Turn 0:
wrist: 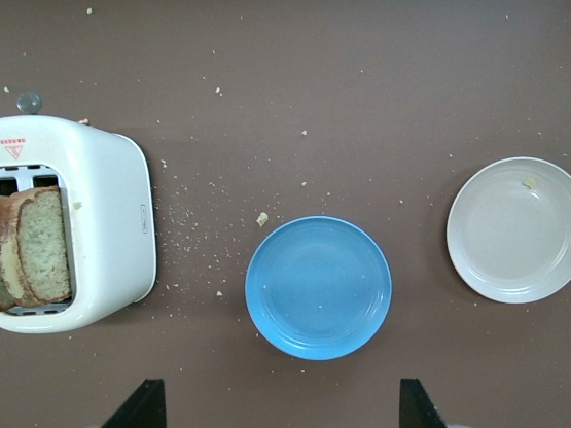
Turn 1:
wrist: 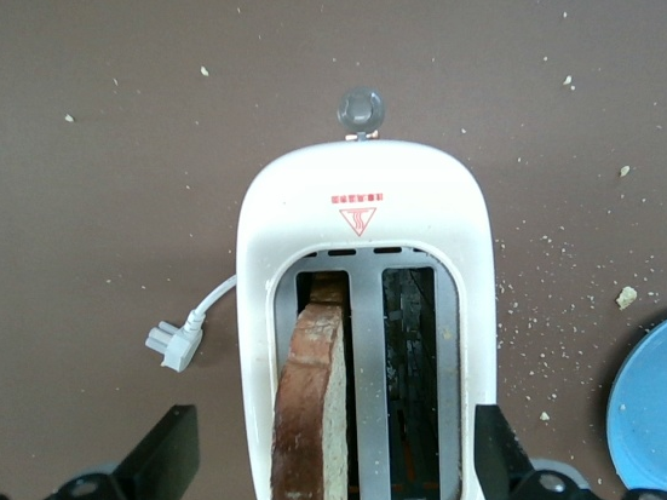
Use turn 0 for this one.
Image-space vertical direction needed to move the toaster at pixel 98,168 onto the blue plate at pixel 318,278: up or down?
down

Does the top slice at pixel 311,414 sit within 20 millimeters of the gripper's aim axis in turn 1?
Yes.

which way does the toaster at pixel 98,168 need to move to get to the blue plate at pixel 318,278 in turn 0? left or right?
right

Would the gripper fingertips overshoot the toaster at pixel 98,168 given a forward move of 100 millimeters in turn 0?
No.

